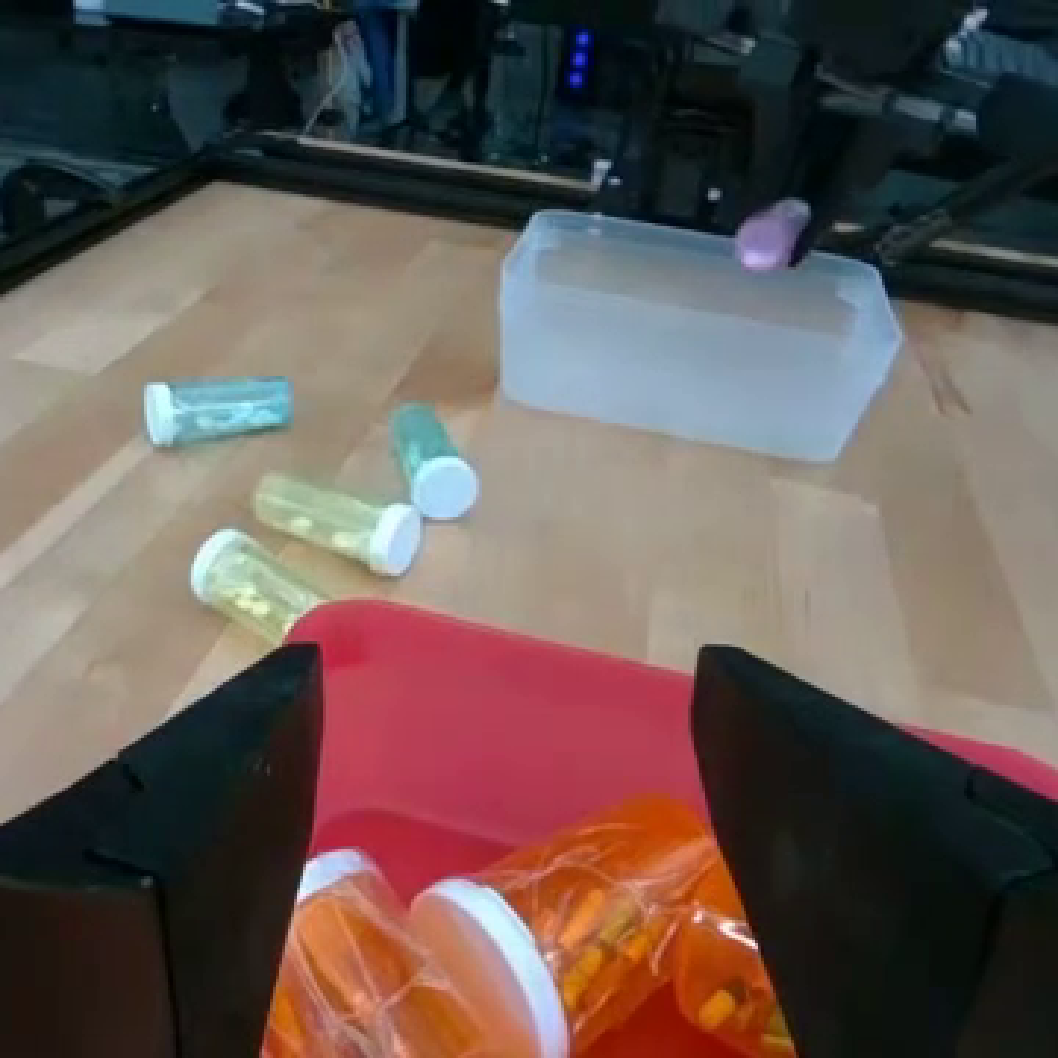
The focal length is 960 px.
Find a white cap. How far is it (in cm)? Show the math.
Location: (465, 924)
Edge pixels: (466, 995), (534, 943)
Apparent size = √((534 - 466)² + (995 - 943)²) = 86 px
Physical size ≈ 1.6 cm
Distance from the camera = focal length · physical size / apparent size = 960 · 1.6 / 86 = 17.9 cm
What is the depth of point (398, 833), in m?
0.262
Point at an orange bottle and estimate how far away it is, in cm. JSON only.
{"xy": [545, 930], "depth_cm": 19.2}
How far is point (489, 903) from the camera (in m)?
0.191
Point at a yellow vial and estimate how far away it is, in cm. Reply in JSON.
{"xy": [368, 530], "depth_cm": 34.6}
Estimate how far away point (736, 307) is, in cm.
52.8
